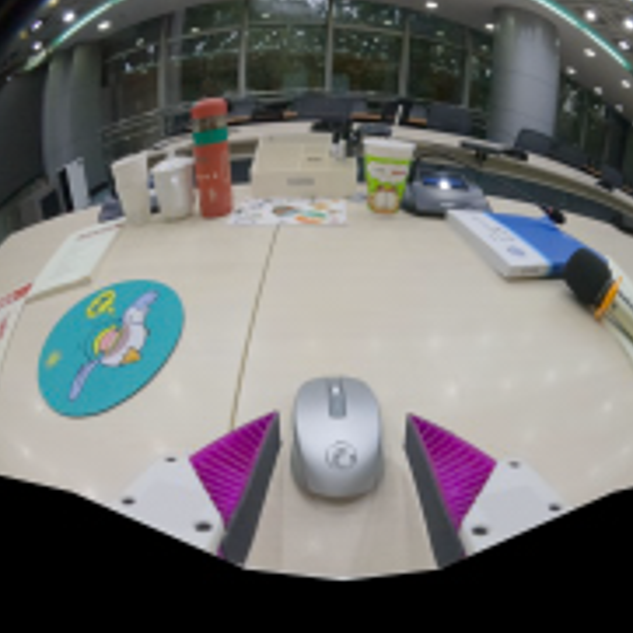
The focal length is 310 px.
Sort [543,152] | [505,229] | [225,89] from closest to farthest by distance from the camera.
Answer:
1. [505,229]
2. [543,152]
3. [225,89]

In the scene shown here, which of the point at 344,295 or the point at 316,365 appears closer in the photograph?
the point at 316,365

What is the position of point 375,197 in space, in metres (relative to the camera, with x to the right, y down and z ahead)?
(0.100, -0.205, 0.492)

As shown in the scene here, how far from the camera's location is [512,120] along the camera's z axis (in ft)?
8.787

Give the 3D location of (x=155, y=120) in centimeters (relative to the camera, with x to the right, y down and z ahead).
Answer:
(-269.1, -307.2, 362.0)

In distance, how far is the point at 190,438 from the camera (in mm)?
209

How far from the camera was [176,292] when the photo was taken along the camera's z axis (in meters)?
0.353

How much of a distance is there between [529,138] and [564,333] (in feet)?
11.740

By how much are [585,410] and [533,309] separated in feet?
0.532

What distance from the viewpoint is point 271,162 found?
23.58 inches

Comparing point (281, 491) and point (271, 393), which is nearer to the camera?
point (281, 491)

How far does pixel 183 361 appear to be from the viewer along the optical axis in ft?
0.882

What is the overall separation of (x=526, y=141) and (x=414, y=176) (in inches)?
130.26

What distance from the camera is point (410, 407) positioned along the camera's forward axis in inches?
9.10

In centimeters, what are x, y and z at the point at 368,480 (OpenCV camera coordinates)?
(3.0, 10.3, 16.9)

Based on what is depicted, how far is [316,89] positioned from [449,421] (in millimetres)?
5225

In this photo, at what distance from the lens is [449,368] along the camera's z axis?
0.850 ft

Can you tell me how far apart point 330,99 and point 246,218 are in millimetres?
2371

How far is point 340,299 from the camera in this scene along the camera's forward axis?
13.40 inches

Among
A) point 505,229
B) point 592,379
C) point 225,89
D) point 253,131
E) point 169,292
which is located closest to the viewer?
point 592,379

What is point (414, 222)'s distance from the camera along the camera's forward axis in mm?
514

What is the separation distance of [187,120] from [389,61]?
3385 millimetres

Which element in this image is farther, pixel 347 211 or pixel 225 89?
pixel 225 89
